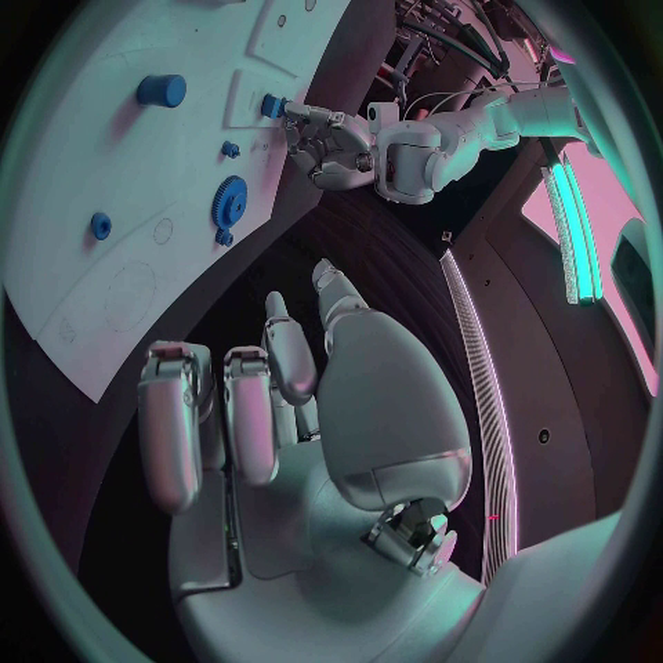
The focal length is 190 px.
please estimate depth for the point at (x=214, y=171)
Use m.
I'd estimate 0.156 metres.
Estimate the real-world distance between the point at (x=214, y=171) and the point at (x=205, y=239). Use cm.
About 7.4 centimetres apart.
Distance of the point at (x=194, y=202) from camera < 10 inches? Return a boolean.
True
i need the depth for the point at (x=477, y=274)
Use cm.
Close to 164.9 centimetres.
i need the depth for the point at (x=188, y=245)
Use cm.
The depth is 17.7 centimetres.
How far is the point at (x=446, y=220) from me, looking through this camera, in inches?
88.4 inches.
